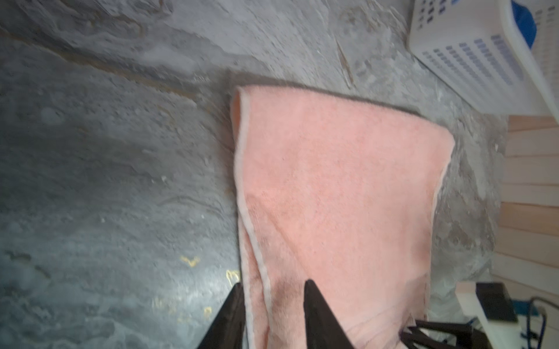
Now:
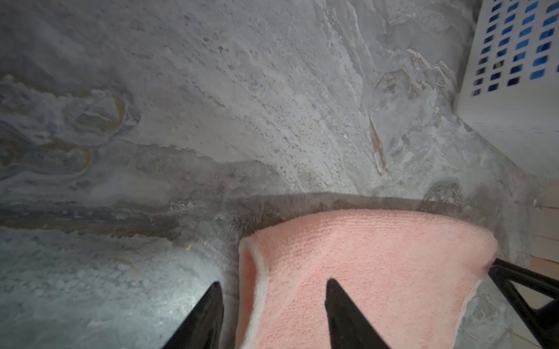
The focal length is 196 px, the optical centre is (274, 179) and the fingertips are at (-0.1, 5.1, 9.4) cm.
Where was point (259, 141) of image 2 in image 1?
[254, 42]
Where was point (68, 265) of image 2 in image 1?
[130, 103]
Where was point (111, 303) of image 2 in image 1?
[156, 139]
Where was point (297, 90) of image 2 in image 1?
[279, 9]
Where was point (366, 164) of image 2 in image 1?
[336, 77]
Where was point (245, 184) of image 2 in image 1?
[245, 72]
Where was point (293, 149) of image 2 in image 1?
[278, 53]
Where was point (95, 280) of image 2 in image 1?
[147, 119]
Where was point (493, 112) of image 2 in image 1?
[433, 37]
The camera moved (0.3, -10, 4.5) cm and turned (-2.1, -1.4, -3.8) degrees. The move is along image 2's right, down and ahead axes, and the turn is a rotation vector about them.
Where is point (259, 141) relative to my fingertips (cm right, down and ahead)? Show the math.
Same point in image 1: (254, 42)
Lens distortion: small, but non-square pixels can throw off triangulation
Depth ~ 12.8 cm
Right of the camera ~ -1.0 cm
Down from the camera ~ -2.3 cm
From the fingertips = (right, down, depth) - fingertips = (-1.0, -2.3, 12.8) - (-0.1, 5.1, 9.4) = (-0.9, -7.4, 3.4) cm
Is that point where the fingertips would close? no
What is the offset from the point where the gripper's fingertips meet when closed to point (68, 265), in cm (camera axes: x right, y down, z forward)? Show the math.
Same point in image 1: (130, 103)
Lens distortion: small
Without the rotation = (130, 103) rotated by (2.1, 1.4, 3.8) degrees = (141, 87)
Parallax in y = 87 - 265 = -178 px
Pixels from centre = 87 - 179 = -92 px
Depth = (focal length * move down - pixels from centre * move ahead) / parallax = (196 * (-10) - (-92) * 4.5) / (-178) = (-1960 - (-414)) / (-178) = -1546 / (-178) = 8.7 cm
Right of the camera ~ -9.2 cm
Down from the camera ~ 3.6 cm
From the fingertips = (right, down, depth) - fingertips = (-9.2, 3.6, 8.7) - (-0.1, 5.1, 9.4) = (-9.1, -1.5, -0.7) cm
Is that point where the fingertips would close? no
